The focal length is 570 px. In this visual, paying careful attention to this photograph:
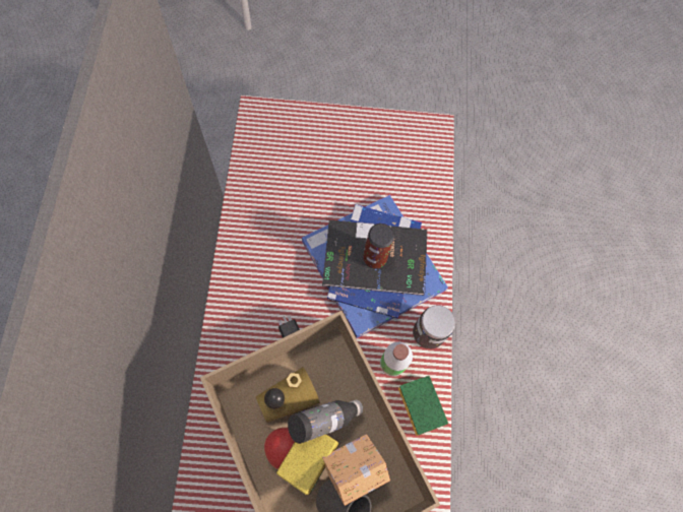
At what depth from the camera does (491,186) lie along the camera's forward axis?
216.8cm

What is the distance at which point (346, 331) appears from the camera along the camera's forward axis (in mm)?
1170

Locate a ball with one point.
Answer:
(274, 398)

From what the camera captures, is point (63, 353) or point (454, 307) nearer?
point (63, 353)

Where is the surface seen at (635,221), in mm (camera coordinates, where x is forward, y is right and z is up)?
(2141, 1102, 127)

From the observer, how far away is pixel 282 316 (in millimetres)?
1261

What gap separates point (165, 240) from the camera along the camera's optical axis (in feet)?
4.56

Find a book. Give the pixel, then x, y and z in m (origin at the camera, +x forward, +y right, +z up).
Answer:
[384,278], at (1.248, 0.094, -0.050)

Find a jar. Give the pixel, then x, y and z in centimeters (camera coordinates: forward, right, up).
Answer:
(434, 326), at (115.5, 18.7, -14.2)

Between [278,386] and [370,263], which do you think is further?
[370,263]

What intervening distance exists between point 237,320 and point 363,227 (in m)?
0.35

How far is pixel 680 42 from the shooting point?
245.0cm

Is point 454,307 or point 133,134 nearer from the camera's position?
point 133,134

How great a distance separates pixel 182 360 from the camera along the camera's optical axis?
65.30 inches

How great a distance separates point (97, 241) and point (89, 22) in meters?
1.75

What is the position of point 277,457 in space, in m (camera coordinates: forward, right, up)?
(1.086, -0.120, -0.382)

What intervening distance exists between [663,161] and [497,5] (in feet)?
3.12

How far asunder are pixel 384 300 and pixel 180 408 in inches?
31.41

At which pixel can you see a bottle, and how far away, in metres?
(322, 420), 1.045 metres

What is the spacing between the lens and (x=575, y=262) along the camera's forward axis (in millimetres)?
2073

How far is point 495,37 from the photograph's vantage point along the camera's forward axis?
2.42 meters
